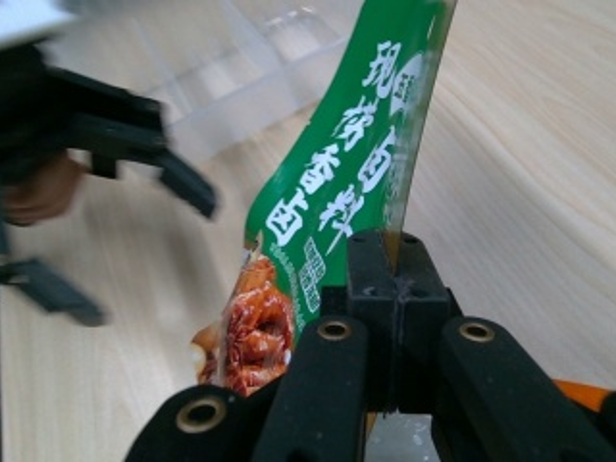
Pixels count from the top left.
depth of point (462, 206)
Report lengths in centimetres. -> Approx. 27 cm.
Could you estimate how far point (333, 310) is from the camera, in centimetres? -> Approx. 9 cm.
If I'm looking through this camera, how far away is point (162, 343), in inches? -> Approx. 11 in.
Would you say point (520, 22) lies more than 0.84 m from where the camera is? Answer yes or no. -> No.
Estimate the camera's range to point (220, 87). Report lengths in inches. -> Approx. 15 in.
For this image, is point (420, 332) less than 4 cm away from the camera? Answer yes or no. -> No.
